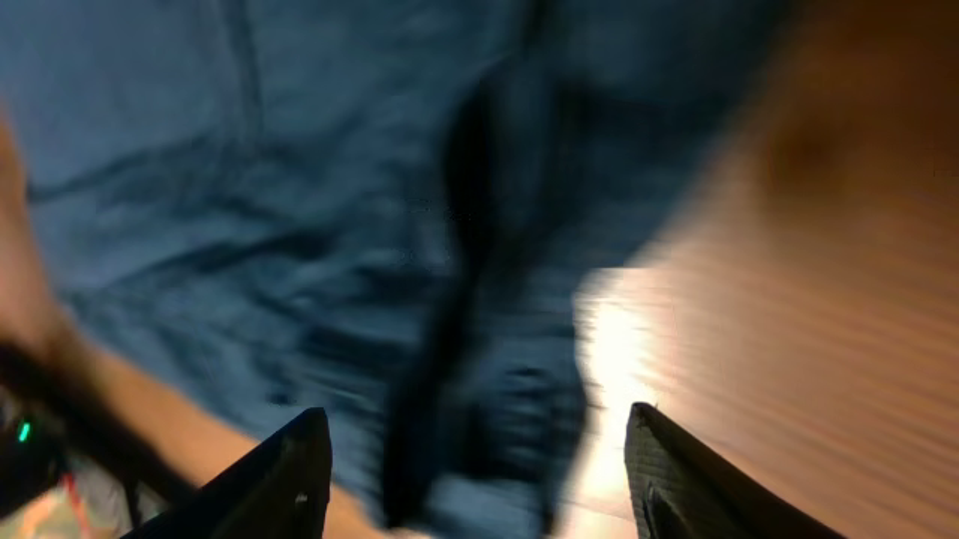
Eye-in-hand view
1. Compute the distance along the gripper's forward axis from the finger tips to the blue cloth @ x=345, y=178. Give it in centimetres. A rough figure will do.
10
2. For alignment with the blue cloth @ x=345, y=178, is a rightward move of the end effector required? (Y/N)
N
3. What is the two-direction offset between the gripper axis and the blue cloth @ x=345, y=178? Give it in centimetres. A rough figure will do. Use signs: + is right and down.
[-5, -3]
